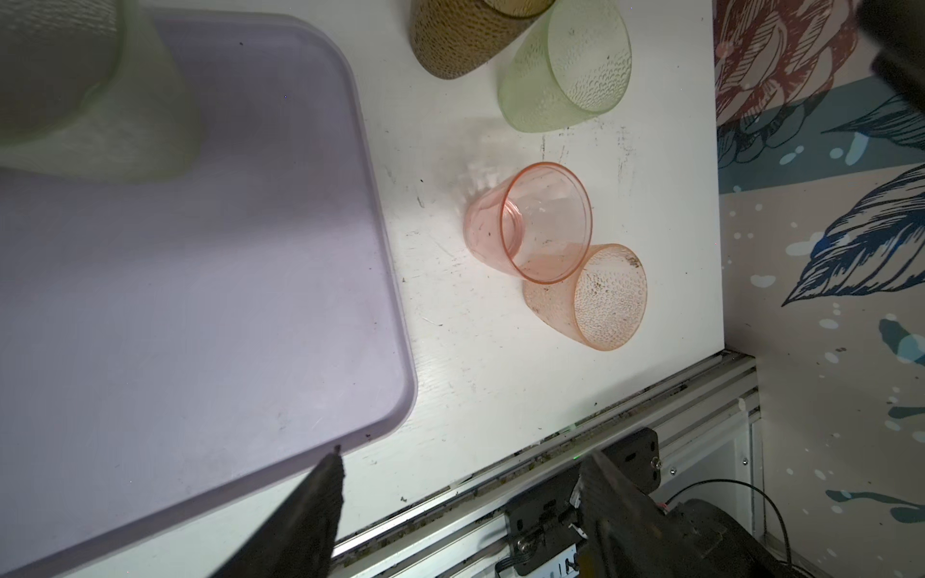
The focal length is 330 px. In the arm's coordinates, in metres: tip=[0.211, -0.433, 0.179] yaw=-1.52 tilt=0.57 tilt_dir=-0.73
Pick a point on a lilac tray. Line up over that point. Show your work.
Lilac tray: at (204, 342)
Where the gripper would land: (367, 338)
Offset right in the picture ≈ -0.100 m
Offset up in the picture ≈ 0.007 m
Picture right, in the arm's axes = (cos(yaw), sin(yaw)) = (cos(-1.52), sin(-1.52)) = (0.051, -0.999)
Picture up, in the arm's axes = (-sin(yaw), cos(yaw)) = (0.999, 0.051)
Move = offset right · picture right + offset up · picture up = -0.100 · (0.051, -0.999) + 0.007 · (0.999, 0.051) = (0.002, 0.100) m
New position = tip + move = (0.211, -0.433) + (0.002, 0.100) = (0.213, -0.333) m
Length of the move = √(0.002² + 0.100²) = 0.100 m
Already lined up (within 0.02 m)? 0.100 ≥ 0.02, so no
